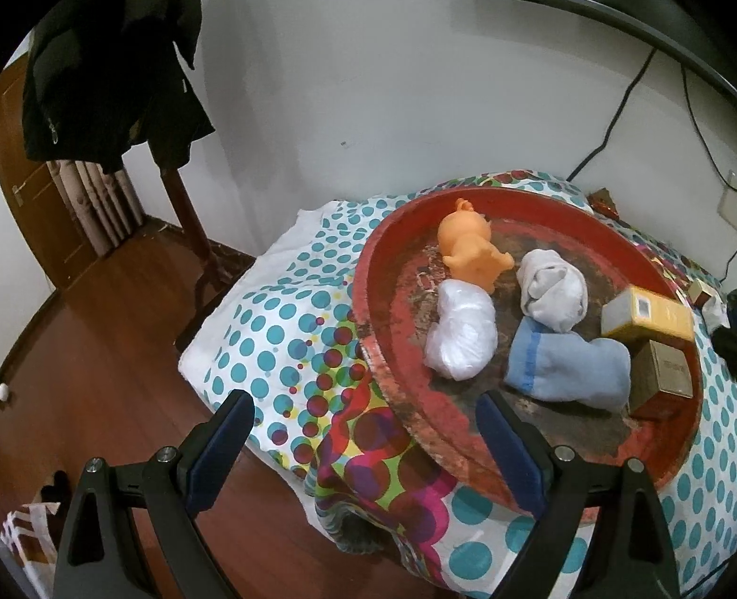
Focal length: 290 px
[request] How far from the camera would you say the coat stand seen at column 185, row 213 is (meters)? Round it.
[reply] 0.72 m
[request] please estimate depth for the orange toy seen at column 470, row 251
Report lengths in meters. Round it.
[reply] 0.20 m
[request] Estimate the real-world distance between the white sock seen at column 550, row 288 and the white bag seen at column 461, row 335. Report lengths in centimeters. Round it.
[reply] 8 cm
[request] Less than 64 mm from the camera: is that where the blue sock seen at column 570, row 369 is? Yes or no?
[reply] no
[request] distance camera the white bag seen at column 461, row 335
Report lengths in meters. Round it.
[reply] 0.16 m
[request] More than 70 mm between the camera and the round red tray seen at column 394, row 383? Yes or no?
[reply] yes
